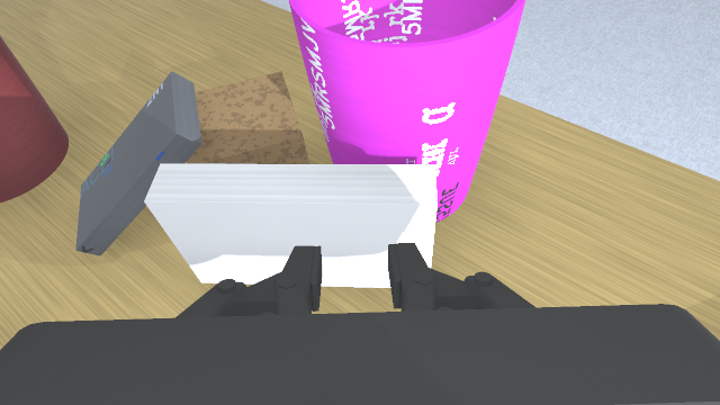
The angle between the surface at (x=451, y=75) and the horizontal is 88°.
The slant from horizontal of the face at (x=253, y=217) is 90°.
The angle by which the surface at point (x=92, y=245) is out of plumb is 0°.
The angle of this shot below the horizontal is 52°.
